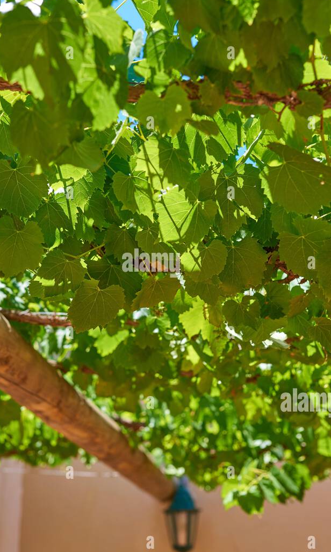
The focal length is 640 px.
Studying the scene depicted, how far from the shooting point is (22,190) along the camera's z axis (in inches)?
65.7

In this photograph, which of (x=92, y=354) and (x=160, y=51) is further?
(x=92, y=354)

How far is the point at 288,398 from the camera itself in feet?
12.1

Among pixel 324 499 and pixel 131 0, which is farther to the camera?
pixel 324 499

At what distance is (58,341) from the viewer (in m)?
3.89

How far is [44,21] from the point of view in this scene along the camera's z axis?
1.03 meters

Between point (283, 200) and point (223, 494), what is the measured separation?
143 inches

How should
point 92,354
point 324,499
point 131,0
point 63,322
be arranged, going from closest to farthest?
1. point 131,0
2. point 63,322
3. point 92,354
4. point 324,499

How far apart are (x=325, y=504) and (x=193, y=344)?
16.5ft

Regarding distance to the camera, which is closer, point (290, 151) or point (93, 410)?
point (290, 151)

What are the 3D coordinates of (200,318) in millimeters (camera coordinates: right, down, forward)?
(127, 158, 2374)

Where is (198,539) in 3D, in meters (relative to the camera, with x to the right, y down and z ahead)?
(0.39, 3.15, 7.66)

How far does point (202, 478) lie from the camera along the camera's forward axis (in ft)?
19.6

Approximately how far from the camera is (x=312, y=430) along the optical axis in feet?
14.9

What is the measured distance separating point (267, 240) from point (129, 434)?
12.3 feet

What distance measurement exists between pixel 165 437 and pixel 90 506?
2884 mm

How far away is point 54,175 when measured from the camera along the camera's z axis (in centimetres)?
171

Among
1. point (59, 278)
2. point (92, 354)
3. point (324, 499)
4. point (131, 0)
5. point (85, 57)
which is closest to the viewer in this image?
point (85, 57)

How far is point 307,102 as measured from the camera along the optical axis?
1.23 meters

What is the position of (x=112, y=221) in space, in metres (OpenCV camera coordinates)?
(-0.16, -0.16, 1.90)

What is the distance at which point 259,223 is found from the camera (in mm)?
1877

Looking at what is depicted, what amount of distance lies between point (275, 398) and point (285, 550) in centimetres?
406

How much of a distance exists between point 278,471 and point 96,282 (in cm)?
339
